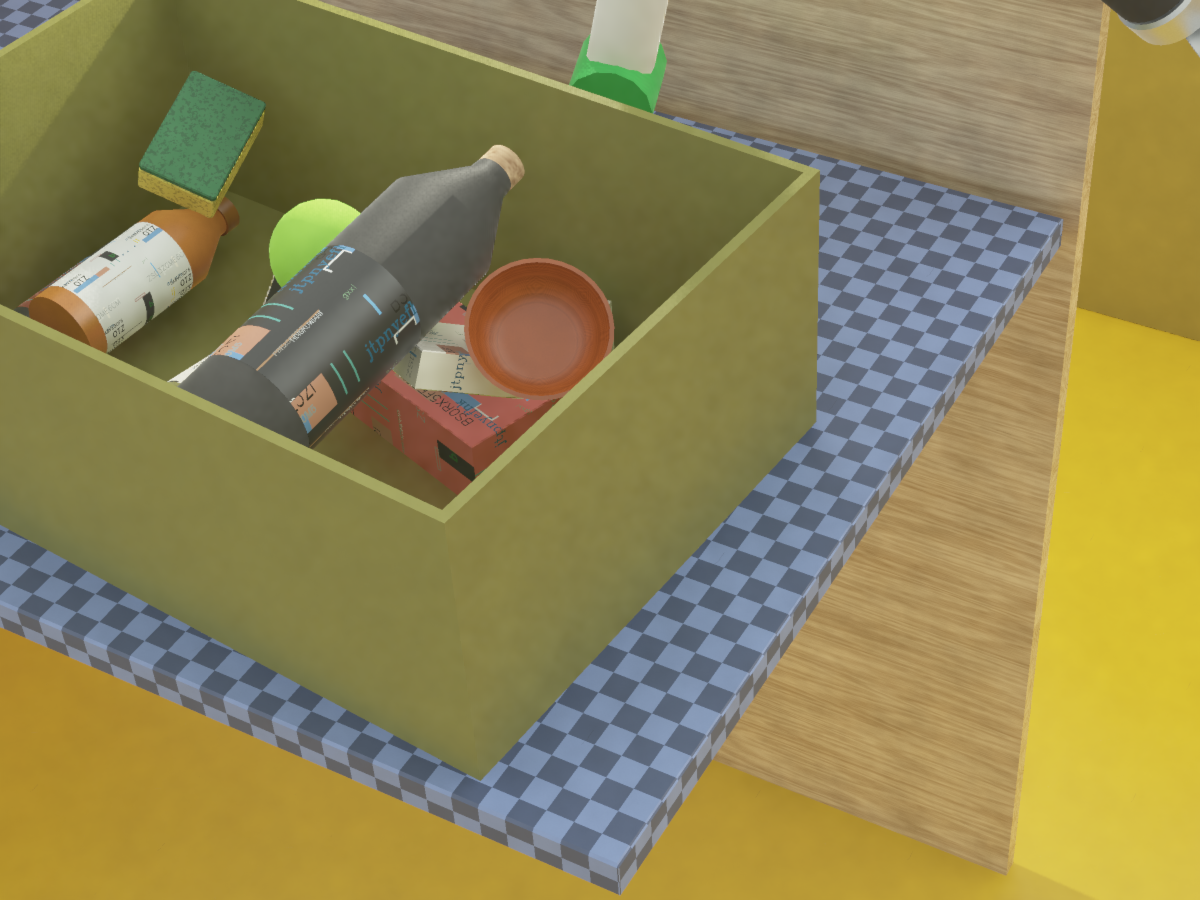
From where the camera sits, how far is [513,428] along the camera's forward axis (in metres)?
1.51

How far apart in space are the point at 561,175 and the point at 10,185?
0.43 m

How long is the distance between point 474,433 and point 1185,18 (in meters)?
0.55

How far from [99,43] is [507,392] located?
1.637 feet

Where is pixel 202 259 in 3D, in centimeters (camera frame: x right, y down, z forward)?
(-30.1, -14.4, 165.1)

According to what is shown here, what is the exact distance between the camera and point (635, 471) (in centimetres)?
137.4

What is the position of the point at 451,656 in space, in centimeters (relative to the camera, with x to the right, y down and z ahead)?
(-8.7, 12.2, 128.2)

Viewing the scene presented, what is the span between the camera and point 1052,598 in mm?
2632

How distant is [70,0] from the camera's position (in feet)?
6.92

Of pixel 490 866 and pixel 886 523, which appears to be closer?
pixel 886 523

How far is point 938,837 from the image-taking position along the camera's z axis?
234.8 cm

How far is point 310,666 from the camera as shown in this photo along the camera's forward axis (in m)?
1.40

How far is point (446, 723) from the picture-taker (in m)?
1.33

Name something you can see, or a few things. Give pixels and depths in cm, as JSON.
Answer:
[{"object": "bottle", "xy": [361, 302], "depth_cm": 138.9}]

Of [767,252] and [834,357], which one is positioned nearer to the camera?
[767,252]

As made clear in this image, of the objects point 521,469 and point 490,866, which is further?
point 490,866

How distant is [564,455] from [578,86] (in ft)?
1.36

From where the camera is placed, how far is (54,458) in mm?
1439
